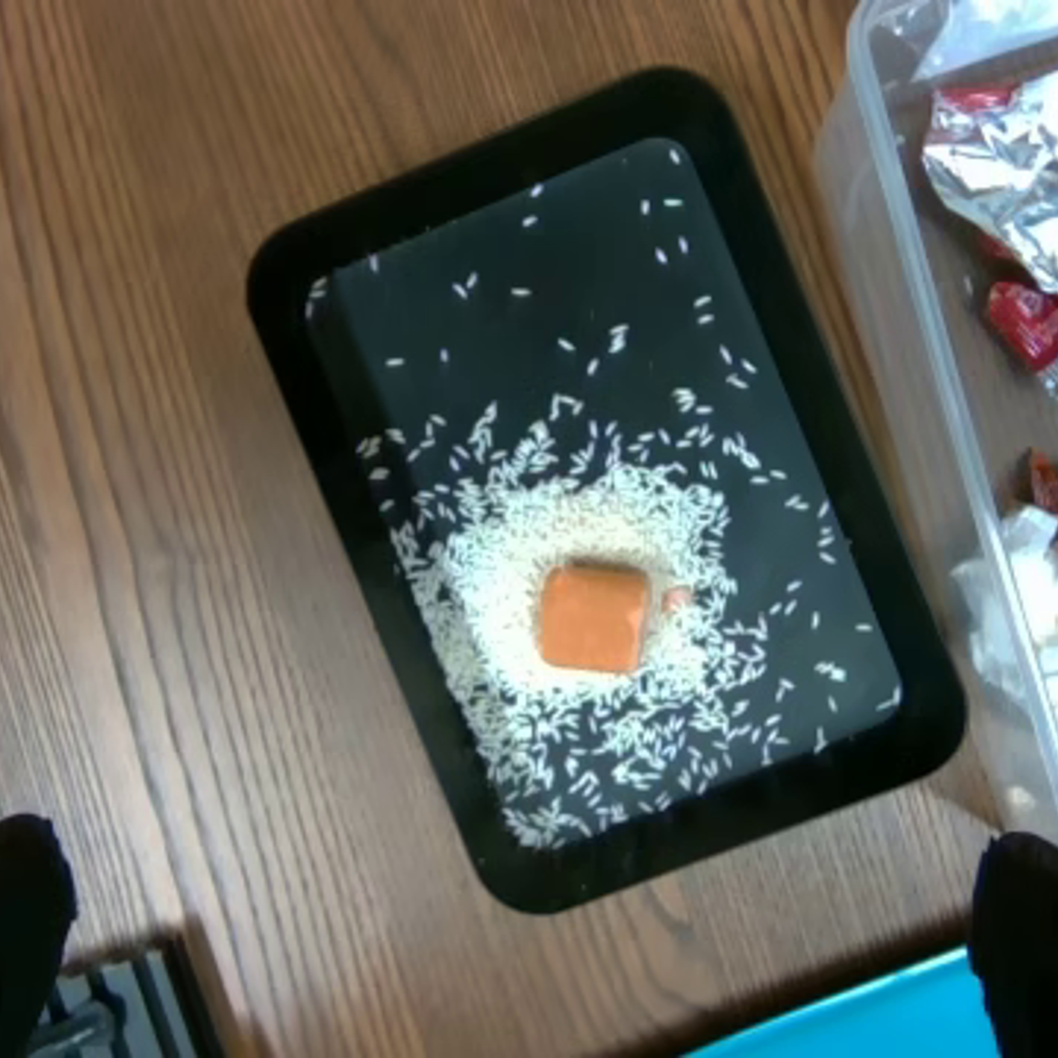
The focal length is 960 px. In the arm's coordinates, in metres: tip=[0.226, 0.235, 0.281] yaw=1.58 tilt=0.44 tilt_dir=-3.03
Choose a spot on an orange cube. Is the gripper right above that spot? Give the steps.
Orange cube: at (595, 601)
Going straight down, the gripper lands at: (551, 611)
Offset right in the image ≈ 0.016 m
Offset up in the image ≈ 0.004 m
Image right, in the arm's axes = (cos(yaw), sin(yaw)) = (cos(1.58), sin(1.58)) = (-0.009, 1.000)
Image up, in the arm's axes = (-sin(yaw), cos(yaw)) = (-1.000, -0.009)
Move = offset right × image right + offset up × image up = 0.016 × (-0.009, 1.000) + 0.004 × (-1.000, -0.009) = (-0.004, 0.016) m
Target = tip + move = (0.226, 0.235) + (-0.004, 0.016) = (0.222, 0.251) m
Distance to move = √((-0.004)² + 0.016²) = 0.016 m
Lined up (within 0.02 m)? 0.016 < 0.02, so yes
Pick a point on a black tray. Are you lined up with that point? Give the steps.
Black tray: at (659, 104)
Going straight down, the gripper lands at: (551, 611)
Offset right in the image ≈ 0.039 m
Offset up in the image ≈ 0.195 m
Image right, in the arm's axes = (cos(yaw), sin(yaw)) = (cos(1.58), sin(1.58)) = (-0.009, 1.000)
Image up, in the arm's axes = (-sin(yaw), cos(yaw)) = (-1.000, -0.009)
Move = offset right × image right + offset up × image up = 0.039 × (-0.009, 1.000) + 0.195 × (-1.000, -0.009) = (-0.195, 0.037) m
Target = tip + move = (0.226, 0.235) + (-0.195, 0.037) = (0.031, 0.272) m
Distance to move = √((-0.195)² + 0.037²) = 0.198 m
Lined up (within 0.02 m)? 0.198 ≥ 0.02, so no
